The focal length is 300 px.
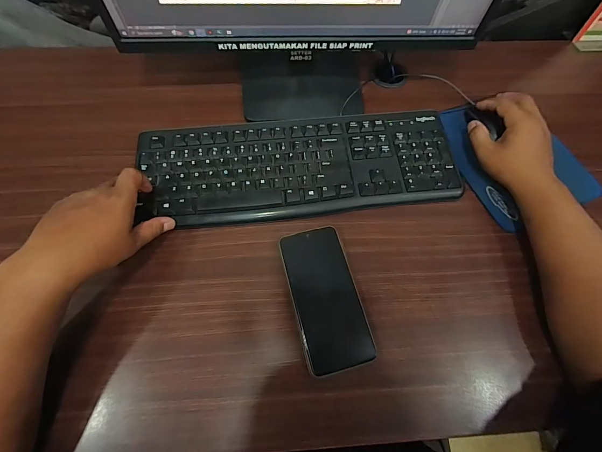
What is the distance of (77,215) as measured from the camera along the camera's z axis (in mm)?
281

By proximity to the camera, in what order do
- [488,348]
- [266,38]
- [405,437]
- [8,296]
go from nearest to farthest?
1. [8,296]
2. [405,437]
3. [488,348]
4. [266,38]

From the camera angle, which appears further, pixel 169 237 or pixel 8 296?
pixel 169 237

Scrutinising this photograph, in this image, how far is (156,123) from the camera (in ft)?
1.44

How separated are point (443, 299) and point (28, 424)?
439 mm

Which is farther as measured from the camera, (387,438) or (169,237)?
(169,237)

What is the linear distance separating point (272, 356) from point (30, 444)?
23.5 cm

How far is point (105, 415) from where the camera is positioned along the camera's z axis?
1.008ft

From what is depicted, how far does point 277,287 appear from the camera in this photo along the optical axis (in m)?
0.36

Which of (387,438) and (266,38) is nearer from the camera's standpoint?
(387,438)

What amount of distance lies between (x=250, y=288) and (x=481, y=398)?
281 mm

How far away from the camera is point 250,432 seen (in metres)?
0.31

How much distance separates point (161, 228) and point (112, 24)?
10.41 inches

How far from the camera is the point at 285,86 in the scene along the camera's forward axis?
0.48 metres

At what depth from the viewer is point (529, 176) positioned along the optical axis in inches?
14.60

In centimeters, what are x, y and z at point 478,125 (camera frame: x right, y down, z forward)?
(25.3, -14.3, 42.6)

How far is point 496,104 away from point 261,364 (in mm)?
456

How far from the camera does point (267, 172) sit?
1.325ft

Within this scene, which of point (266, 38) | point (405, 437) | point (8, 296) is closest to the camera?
point (8, 296)

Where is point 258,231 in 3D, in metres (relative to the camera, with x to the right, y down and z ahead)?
(-0.055, 0.007, 0.383)

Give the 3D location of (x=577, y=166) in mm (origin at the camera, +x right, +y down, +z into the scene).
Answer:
(408, -87, 442)

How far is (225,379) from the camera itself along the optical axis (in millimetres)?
325

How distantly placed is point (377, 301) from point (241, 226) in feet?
0.63
